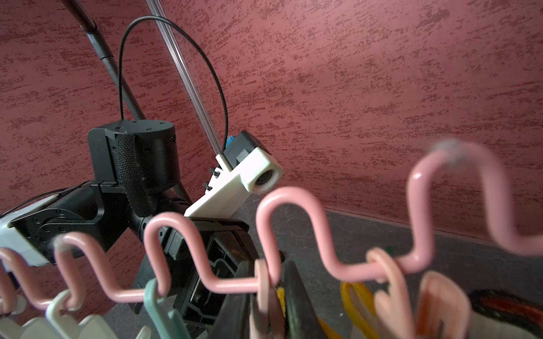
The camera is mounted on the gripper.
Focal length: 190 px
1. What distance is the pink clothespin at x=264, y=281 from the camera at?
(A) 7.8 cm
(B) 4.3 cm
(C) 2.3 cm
A
